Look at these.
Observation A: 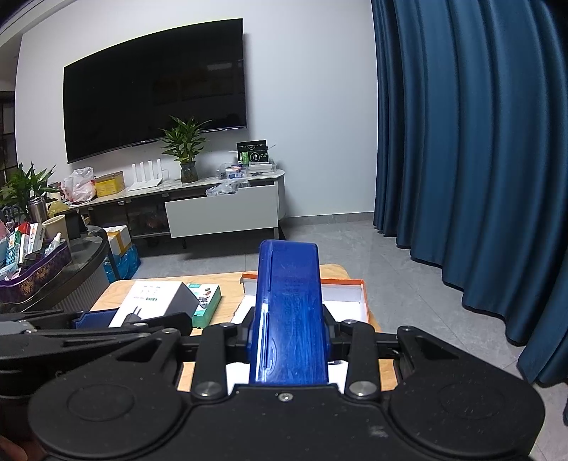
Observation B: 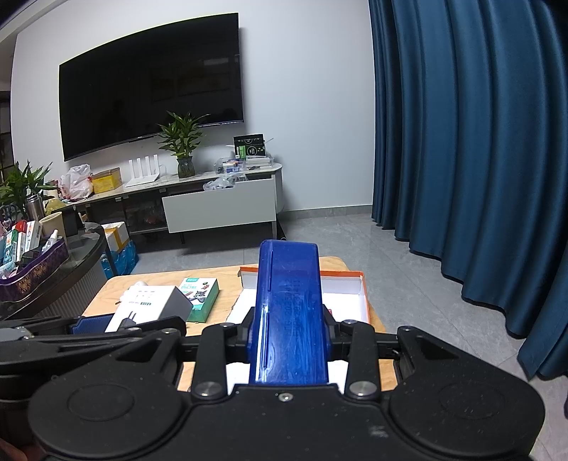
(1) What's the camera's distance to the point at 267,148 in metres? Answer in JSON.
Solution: {"estimate_m": 1.71}
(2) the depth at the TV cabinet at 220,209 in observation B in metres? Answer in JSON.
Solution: {"estimate_m": 1.37}
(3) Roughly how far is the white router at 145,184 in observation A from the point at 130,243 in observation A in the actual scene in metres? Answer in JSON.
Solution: {"estimate_m": 0.43}
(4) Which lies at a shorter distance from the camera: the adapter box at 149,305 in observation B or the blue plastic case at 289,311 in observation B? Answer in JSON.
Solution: {"estimate": "blue plastic case"}
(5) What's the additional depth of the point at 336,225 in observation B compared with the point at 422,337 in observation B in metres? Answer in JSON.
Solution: {"estimate_m": 1.76}
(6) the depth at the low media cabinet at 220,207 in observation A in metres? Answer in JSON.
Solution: {"estimate_m": 1.36}
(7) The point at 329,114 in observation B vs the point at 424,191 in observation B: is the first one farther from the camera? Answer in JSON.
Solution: {"estimate": true}
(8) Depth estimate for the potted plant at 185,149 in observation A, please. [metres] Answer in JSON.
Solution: {"estimate_m": 1.40}
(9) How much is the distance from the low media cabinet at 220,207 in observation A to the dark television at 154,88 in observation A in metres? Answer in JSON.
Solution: {"estimate_m": 1.01}
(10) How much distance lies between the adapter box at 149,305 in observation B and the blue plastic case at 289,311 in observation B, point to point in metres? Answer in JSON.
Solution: {"estimate_m": 0.10}
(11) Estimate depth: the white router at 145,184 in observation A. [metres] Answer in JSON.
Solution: {"estimate_m": 1.57}
